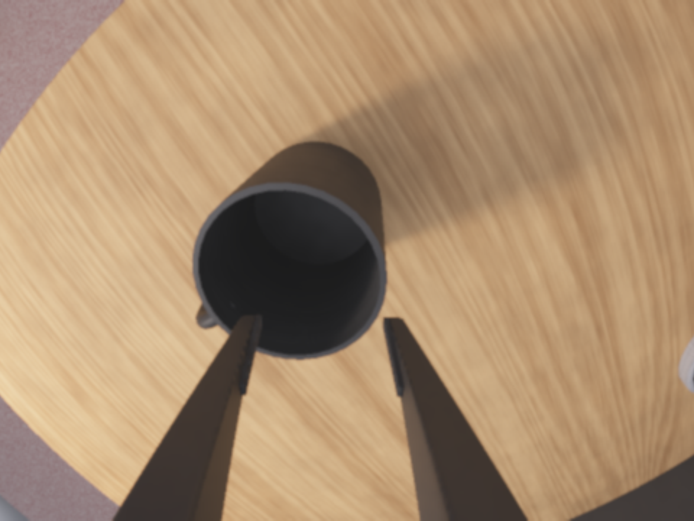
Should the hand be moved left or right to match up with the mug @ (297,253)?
left

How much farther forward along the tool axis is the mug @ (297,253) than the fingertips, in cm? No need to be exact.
roughly 15 cm

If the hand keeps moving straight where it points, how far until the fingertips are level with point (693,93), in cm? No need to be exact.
roughly 12 cm

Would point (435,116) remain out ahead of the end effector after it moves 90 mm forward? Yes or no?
yes

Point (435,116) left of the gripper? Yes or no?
no

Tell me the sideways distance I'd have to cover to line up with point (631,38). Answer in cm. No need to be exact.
right: 21 cm

